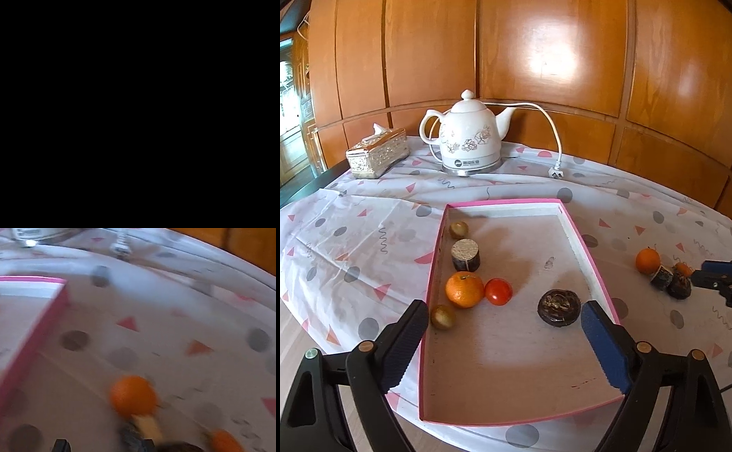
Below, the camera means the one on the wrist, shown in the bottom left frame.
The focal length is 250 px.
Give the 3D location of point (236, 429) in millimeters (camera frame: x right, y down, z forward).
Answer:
(94, 79, 214)

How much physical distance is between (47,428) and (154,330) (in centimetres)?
15.8

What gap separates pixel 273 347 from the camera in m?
0.280

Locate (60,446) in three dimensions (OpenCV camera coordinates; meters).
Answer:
(-0.033, 0.045, 0.098)

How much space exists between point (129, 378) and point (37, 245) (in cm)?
37.1

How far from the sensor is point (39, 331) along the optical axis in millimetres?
247

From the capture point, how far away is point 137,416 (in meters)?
0.183

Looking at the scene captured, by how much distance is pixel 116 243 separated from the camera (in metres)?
0.389

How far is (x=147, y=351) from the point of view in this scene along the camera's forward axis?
26.7cm

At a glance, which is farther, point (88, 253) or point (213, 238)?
point (213, 238)

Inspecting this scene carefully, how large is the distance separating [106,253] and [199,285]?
0.170 meters

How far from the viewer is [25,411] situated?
203mm

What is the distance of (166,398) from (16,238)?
462 mm

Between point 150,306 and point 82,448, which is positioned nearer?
point 82,448

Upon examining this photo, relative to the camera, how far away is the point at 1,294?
0.325 metres

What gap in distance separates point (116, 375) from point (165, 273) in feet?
0.550

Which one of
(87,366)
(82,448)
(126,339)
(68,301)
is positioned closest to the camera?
(82,448)

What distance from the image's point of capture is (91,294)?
32.7cm

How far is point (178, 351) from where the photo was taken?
0.272 metres

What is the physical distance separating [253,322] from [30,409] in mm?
272

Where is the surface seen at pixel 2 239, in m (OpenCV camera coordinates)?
(-0.299, -0.246, 0.492)

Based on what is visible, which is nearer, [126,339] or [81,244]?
[126,339]

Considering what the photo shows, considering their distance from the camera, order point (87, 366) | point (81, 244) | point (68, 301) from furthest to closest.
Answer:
point (81, 244) > point (68, 301) > point (87, 366)
